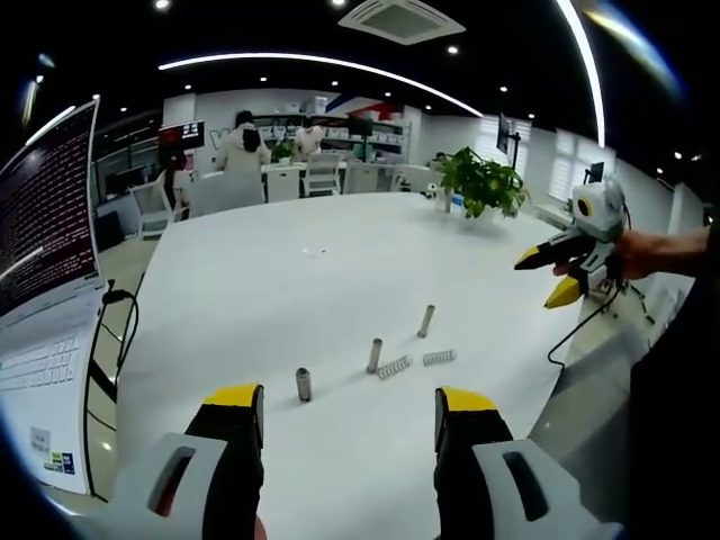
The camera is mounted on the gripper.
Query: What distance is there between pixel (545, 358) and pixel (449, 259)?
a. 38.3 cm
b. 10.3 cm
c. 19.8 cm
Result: a
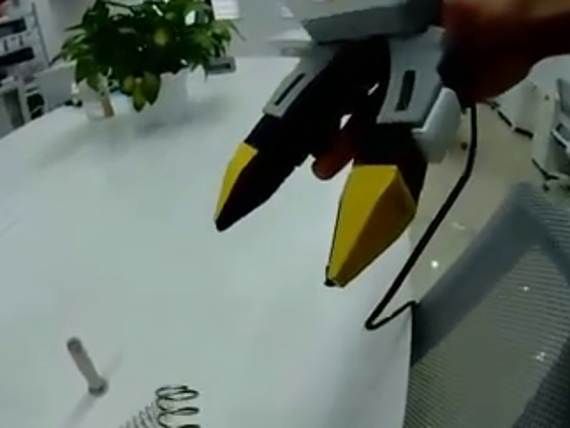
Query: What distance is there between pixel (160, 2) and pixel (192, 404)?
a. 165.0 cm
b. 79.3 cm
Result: b
